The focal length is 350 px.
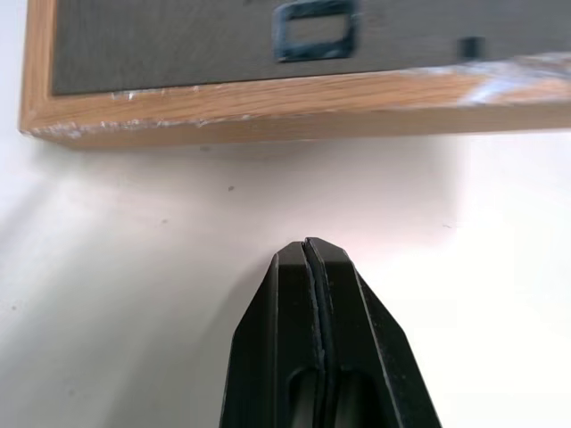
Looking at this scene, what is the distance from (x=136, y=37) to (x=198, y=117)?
0.03m

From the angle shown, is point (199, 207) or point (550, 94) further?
point (199, 207)

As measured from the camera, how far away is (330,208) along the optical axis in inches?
4.36

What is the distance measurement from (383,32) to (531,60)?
0.03 meters

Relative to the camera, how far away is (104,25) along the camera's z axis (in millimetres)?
98

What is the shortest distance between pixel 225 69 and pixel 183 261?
0.06m

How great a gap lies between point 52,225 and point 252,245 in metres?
0.07

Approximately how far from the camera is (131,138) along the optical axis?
3.92 inches

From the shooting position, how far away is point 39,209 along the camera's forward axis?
11.9cm

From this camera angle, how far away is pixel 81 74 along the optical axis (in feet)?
0.32

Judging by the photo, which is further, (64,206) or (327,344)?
(64,206)

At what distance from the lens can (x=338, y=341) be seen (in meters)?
0.06

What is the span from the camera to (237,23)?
3.50 inches

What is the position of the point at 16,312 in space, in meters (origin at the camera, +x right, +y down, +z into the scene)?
(-0.084, 0.031, 0.110)

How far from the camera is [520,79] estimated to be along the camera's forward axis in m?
0.07

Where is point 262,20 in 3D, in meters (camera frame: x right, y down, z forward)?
(-0.005, -0.048, 0.087)

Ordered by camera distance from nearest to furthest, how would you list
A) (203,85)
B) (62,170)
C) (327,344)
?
1. (327,344)
2. (203,85)
3. (62,170)
